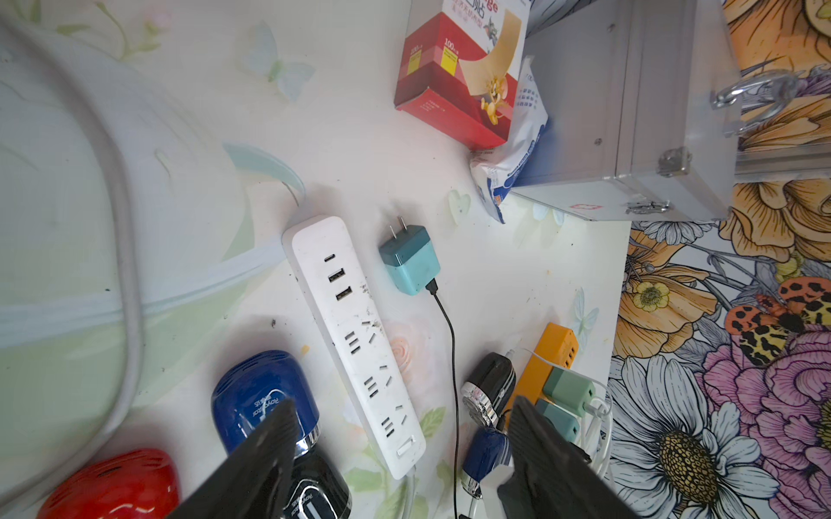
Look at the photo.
The vertical component of the power strip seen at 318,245's offset from the gripper axis, in the wrist image, is 2 mm up.
The gap from the gripper tips to the bandage box seen at 465,36 is around 259 mm.
Moving straight along its axis, the tool tip reaches the level of the teal charger seen at 408,254 after 151 mm.
